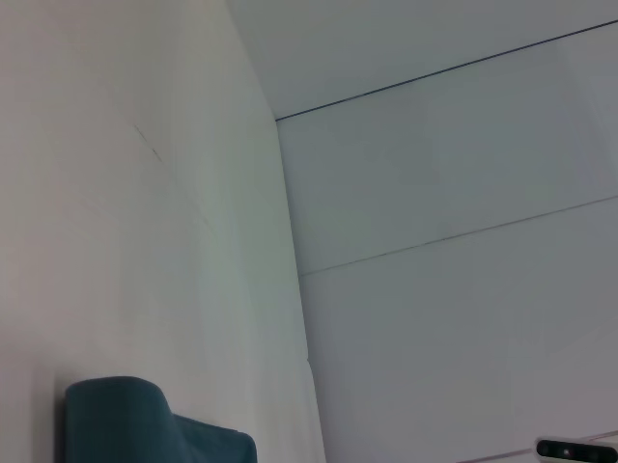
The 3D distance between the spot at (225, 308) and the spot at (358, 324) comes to 48 centimetres.
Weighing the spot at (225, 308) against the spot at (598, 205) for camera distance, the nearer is the spot at (225, 308).
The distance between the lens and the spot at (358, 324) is 105 centimetres.
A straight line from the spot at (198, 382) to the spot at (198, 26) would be 53 centimetres long.
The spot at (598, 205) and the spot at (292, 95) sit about 63 centimetres from each other.
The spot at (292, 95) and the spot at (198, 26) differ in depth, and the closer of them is the spot at (198, 26).
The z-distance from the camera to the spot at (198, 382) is 49 centimetres.
